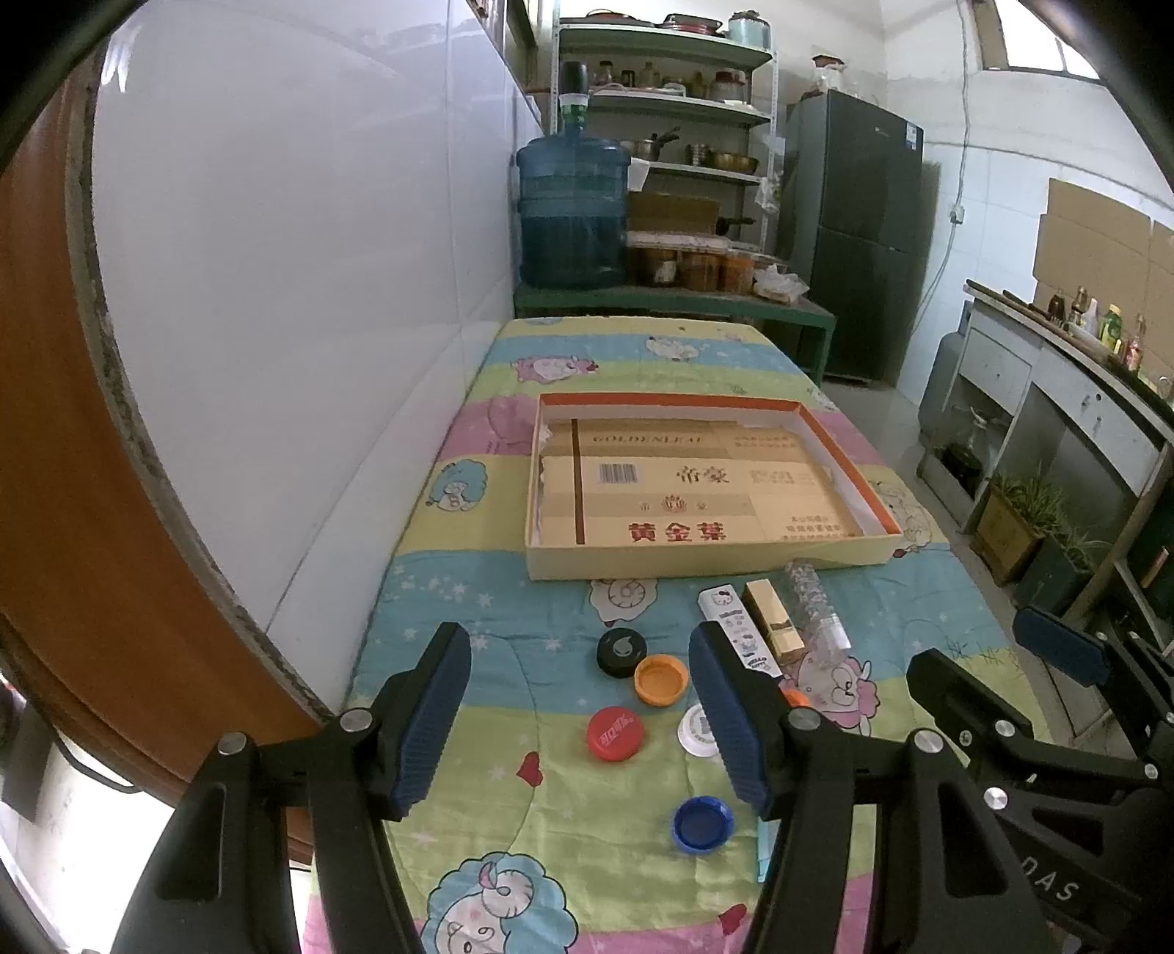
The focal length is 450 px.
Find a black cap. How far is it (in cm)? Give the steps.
Pixel: (621, 650)
Opposite edges: (596, 652), (646, 652)
Apparent size = 646 - 596 = 50 px
Physical size ≈ 2.9 cm
Depth = focal length × physical size / apparent size = 450 × 2.9 / 50 = 26.1 cm
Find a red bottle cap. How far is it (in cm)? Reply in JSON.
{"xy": [613, 730], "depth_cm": 21.5}
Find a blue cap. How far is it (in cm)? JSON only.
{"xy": [703, 823], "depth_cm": 17.8}
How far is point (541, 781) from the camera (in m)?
0.20
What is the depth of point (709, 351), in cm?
67.8
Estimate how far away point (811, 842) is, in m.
0.04
